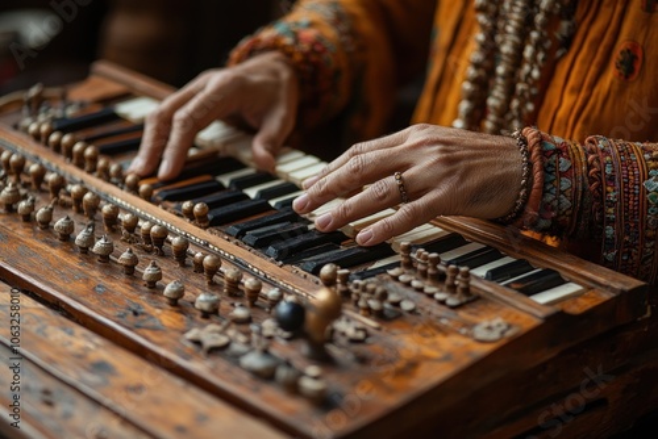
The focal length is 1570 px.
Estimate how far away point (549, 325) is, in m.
0.957
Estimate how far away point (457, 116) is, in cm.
131.7
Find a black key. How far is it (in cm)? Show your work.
Location: (348, 258)
Opposite edges: (300, 266), (392, 250)
Apparent span = √((392 − 300)² + (266 − 250)²) = 93 px
Actual span ≈ 6.2 cm
Distance = focal length × actual span ÷ apparent span = 1570 × 6.2 ÷ 93 = 104.7 cm
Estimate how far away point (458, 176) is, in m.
1.052
